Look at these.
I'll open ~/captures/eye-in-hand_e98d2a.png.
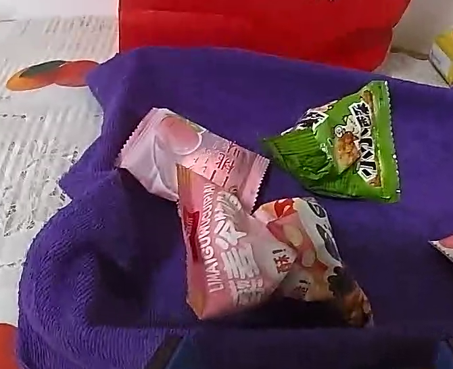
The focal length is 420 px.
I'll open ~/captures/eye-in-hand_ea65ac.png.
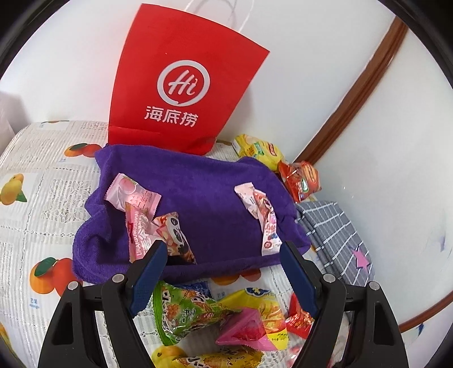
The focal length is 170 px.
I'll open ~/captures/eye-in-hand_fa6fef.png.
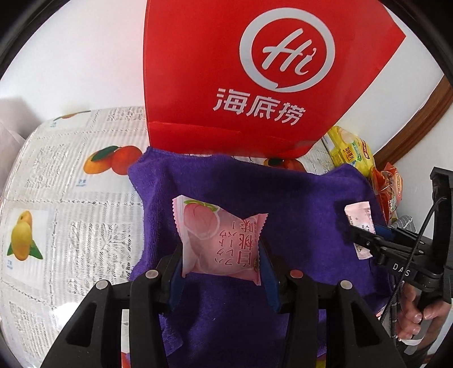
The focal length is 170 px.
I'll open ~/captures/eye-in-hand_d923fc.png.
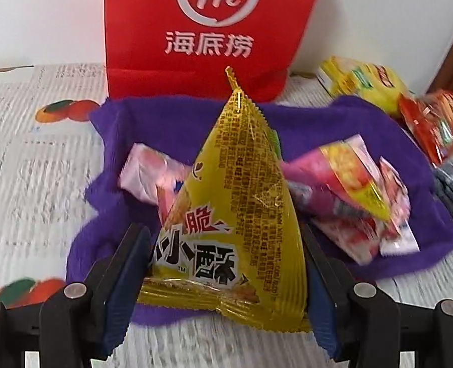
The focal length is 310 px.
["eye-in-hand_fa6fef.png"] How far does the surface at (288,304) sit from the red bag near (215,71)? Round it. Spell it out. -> sixteen centimetres
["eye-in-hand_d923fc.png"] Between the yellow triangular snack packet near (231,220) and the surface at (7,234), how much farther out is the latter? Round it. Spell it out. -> twelve centimetres
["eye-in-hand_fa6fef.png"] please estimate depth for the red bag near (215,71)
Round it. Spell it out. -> eleven centimetres
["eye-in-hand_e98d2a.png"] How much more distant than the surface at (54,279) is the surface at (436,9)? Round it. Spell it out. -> twenty-eight centimetres
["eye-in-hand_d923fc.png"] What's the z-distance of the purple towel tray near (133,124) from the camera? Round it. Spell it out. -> thirty centimetres
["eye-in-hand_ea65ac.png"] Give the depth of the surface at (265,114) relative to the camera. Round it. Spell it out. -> forty-seven centimetres
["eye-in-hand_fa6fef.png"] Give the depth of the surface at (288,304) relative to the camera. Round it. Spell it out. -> six centimetres
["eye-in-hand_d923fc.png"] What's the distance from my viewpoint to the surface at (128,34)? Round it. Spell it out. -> twenty-eight centimetres
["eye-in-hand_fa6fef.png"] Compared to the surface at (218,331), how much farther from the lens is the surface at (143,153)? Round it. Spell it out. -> eight centimetres
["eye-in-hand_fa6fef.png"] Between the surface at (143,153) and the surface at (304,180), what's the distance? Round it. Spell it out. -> twenty-one centimetres
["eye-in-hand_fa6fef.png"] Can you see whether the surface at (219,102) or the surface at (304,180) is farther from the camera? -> the surface at (304,180)
